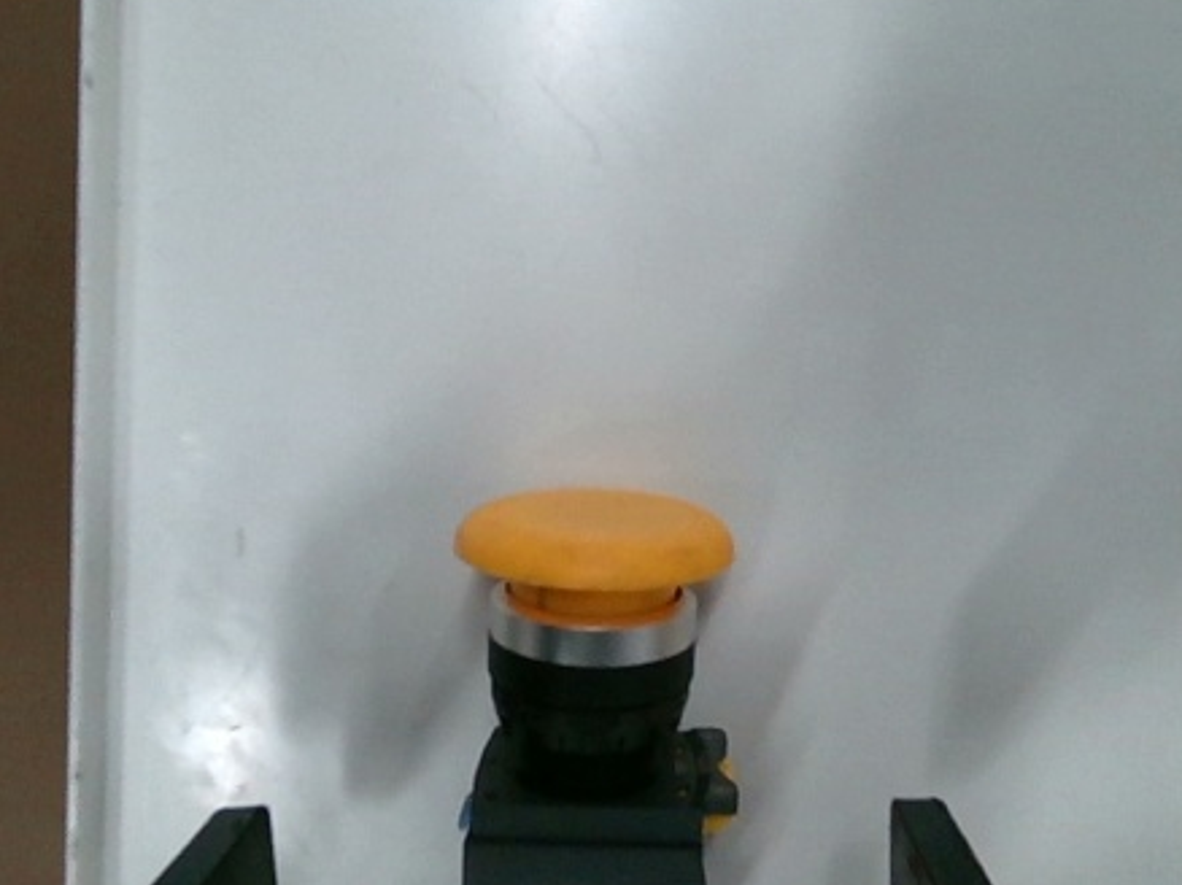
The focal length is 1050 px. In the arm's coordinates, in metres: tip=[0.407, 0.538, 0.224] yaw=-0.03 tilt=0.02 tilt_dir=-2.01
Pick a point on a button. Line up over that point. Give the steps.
Button: pixel (584, 705)
Where the gripper would land: (582, 818)
Error right in the image: about 0.002 m
Error up in the image: about 0.027 m
Image right, in the arm's axes = (cos(yaw), sin(yaw)) = (cos(-0.03), sin(-0.03)) = (1.000, -0.030)
Image up, in the arm's axes = (-sin(yaw), cos(yaw)) = (0.030, 1.000)
Move = error right * image right + error up * image up = 0.002 * (1.000, -0.030) + 0.027 * (0.030, 1.000) = (0.003, 0.027) m
Goal = tip + move = (0.407, 0.538) + (0.003, 0.027) = (0.410, 0.565) m
Distance to move = sqrt(0.003^2 + 0.027^2) = 0.027 m
Lined up to begin with (within 0.02 m)? 0.027 >= 0.02, so no
